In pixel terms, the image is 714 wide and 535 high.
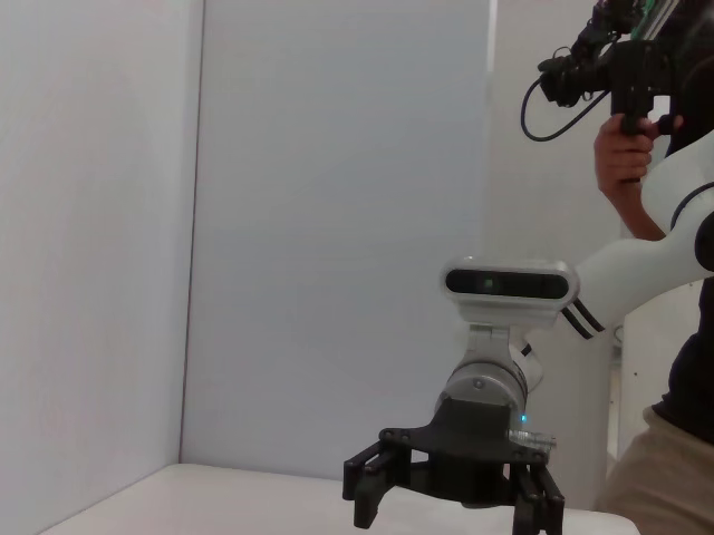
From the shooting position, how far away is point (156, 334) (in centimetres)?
84.7

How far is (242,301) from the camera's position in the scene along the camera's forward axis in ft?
2.97

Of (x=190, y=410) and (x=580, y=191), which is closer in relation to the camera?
(x=190, y=410)

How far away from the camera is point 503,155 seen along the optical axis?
1.25 meters

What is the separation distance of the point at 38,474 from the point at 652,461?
723mm

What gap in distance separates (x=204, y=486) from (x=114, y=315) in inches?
9.42

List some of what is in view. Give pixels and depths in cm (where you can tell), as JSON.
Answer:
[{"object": "white wall panel", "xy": [335, 223], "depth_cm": 87.5}, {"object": "person", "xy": [701, 373]}]

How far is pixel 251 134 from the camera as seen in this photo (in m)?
0.90

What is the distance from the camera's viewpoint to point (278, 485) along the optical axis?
84.6 centimetres

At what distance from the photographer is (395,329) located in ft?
2.82

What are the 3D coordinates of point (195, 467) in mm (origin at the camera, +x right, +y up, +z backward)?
(-204, -262, -907)

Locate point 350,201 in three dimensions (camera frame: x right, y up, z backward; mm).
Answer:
(2, 89, -869)

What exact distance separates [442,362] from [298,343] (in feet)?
0.62

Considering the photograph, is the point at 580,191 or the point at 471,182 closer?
the point at 471,182

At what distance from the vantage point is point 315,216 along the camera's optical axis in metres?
0.88

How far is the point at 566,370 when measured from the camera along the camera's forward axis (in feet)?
4.45

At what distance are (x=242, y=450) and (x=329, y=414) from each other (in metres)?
0.13

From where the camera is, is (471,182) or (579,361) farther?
(579,361)
